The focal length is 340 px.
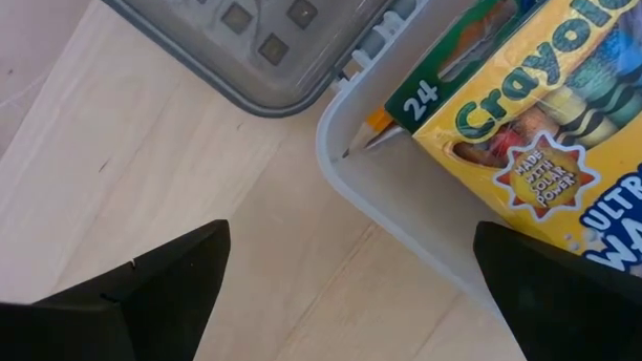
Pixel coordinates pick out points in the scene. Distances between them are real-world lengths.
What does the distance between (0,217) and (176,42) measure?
0.108 meters

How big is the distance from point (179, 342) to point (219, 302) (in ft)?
0.211

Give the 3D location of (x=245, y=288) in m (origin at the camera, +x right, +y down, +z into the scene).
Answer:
(-0.031, 0.045, 0.141)

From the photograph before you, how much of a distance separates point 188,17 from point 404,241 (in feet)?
0.405

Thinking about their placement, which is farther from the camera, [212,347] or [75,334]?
[212,347]

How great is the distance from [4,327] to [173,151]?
0.105 m

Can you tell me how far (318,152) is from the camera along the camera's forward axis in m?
0.133

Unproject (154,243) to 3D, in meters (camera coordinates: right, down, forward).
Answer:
(-0.070, 0.027, 0.142)

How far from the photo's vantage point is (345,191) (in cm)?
13.4

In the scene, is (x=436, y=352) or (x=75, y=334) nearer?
(x=75, y=334)

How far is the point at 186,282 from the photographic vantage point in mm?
81

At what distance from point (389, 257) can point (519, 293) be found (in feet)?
0.185

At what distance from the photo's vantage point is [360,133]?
13.4 centimetres

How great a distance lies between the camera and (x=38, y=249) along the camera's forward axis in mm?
144

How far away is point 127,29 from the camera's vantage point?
135mm

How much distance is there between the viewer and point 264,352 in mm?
143

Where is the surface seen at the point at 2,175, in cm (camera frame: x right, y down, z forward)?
(-13.6, -0.2, 14.3)

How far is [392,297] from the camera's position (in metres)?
0.139

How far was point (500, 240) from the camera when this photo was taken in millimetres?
94

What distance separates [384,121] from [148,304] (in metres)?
0.099
